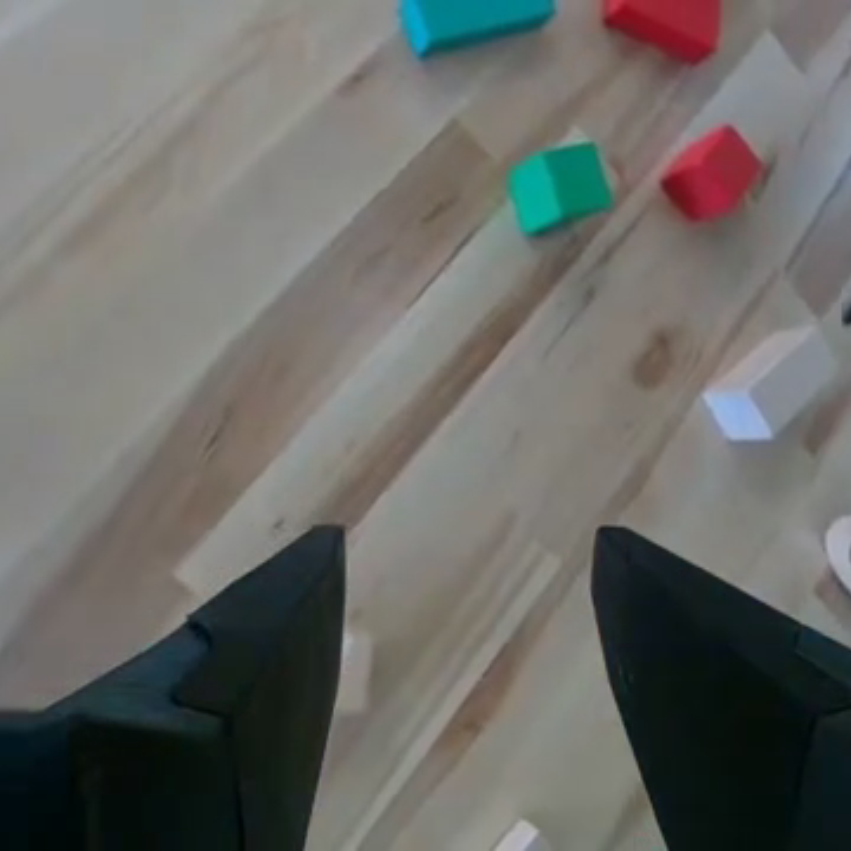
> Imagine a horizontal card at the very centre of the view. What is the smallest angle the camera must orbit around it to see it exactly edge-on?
67°
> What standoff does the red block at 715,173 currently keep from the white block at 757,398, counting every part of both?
6.8 cm
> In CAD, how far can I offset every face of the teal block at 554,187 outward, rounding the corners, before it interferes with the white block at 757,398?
10.7 cm
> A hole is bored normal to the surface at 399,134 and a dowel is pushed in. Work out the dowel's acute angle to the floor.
90°
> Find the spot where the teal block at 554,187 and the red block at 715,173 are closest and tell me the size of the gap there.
5.5 cm
